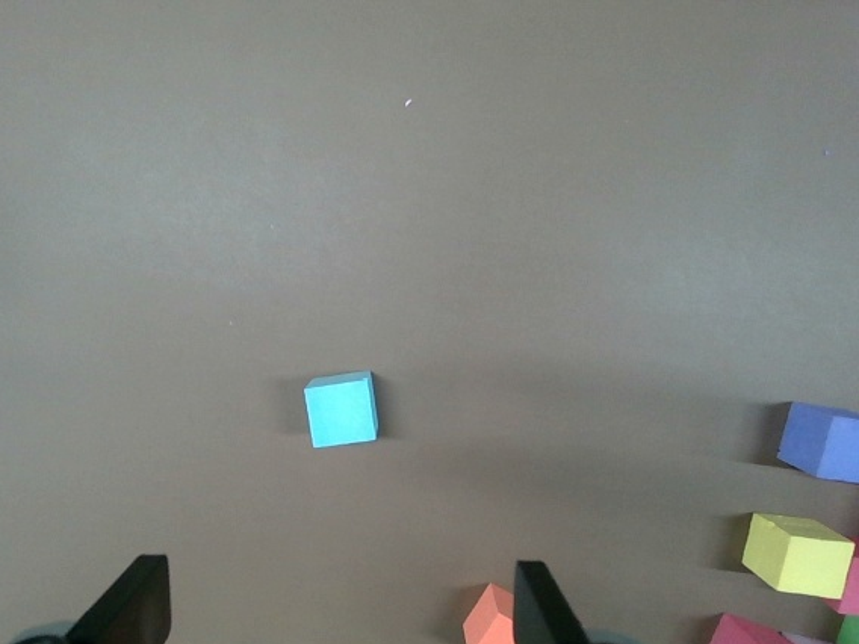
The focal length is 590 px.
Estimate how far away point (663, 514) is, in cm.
62.3
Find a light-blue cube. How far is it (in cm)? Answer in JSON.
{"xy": [342, 416], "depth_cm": 56.0}
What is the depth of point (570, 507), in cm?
62.5
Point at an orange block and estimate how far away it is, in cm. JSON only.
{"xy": [487, 628], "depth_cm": 58.9}
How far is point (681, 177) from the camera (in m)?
0.57
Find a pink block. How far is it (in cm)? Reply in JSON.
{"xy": [743, 643], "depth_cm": 59.7}
